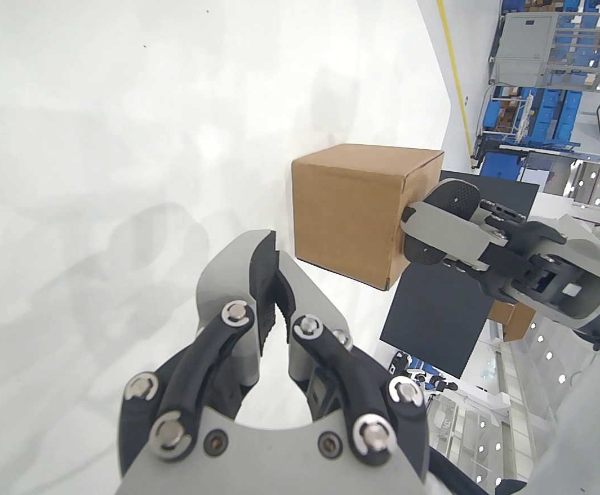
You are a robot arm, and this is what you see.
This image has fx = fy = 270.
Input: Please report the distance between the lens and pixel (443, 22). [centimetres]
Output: 235.7 centimetres
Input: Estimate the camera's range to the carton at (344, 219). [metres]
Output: 0.189 metres
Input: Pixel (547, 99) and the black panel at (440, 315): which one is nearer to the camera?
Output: The black panel at (440, 315)
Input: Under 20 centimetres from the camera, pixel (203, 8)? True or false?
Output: True
